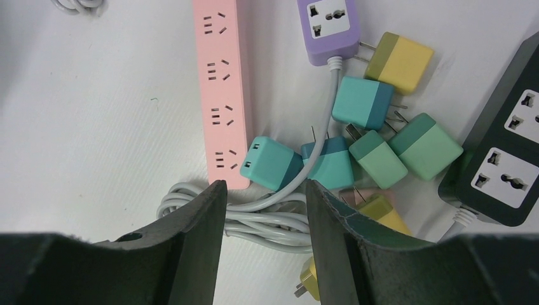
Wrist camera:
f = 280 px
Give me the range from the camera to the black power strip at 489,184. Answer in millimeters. Approximately 199 millimeters.
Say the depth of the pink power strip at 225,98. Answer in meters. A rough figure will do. Approximately 0.26 meters.
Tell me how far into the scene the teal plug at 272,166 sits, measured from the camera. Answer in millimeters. Approximately 243 millimeters.
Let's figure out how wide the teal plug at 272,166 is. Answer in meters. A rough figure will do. Approximately 0.05 meters.
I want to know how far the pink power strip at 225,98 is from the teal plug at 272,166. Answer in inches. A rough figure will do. Approximately 3 inches.
